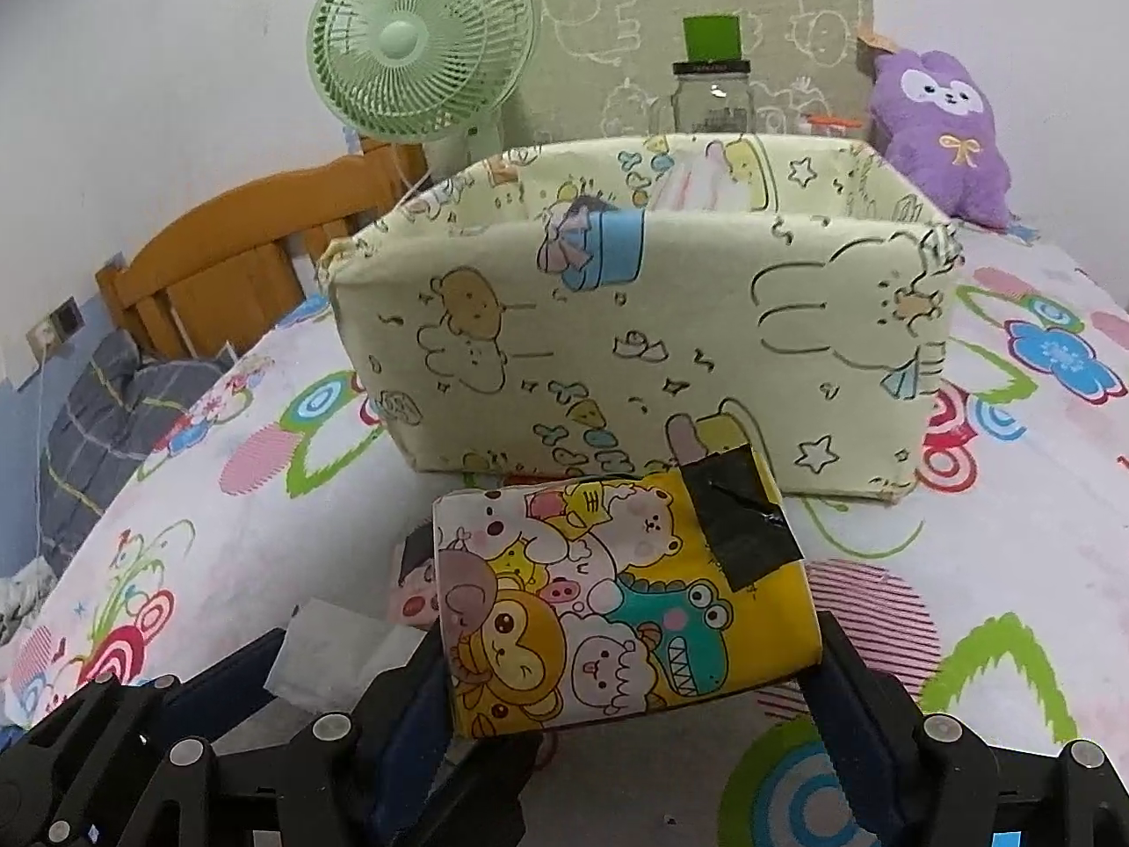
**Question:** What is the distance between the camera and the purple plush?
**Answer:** 37.0 cm.

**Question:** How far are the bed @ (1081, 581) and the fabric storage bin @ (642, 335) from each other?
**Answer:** 16.9 cm.

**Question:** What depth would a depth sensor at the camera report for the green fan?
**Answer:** 30.5 cm.

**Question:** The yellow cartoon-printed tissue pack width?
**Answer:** 4.7 cm.

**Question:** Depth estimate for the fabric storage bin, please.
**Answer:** 14.4 cm.

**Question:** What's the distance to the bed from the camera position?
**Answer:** 13.7 cm.

